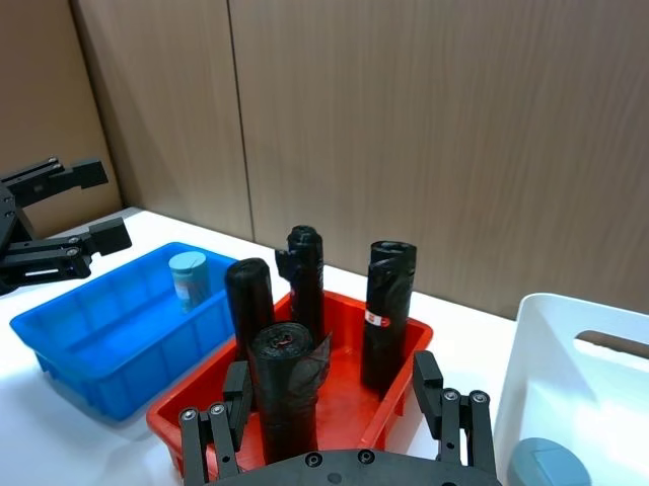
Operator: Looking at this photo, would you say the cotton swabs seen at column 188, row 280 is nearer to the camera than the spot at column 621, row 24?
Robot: No.
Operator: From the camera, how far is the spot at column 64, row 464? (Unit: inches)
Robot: 14.5 in.
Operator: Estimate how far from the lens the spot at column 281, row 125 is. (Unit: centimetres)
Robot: 62.4 cm.
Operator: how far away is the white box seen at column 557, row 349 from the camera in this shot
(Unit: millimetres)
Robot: 411 mm.
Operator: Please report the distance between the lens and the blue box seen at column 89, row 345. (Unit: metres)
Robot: 0.508 m.
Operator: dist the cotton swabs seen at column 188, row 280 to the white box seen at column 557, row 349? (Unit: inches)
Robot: 17.4 in.
